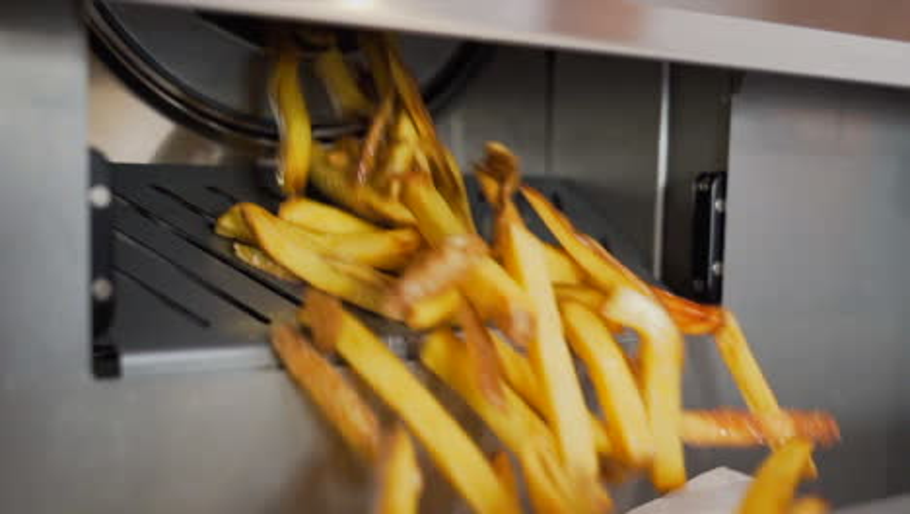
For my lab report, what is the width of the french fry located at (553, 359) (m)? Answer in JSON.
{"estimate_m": 0.013}
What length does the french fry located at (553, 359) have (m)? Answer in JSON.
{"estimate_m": 0.087}
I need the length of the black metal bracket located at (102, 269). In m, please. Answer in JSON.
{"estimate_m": 0.077}
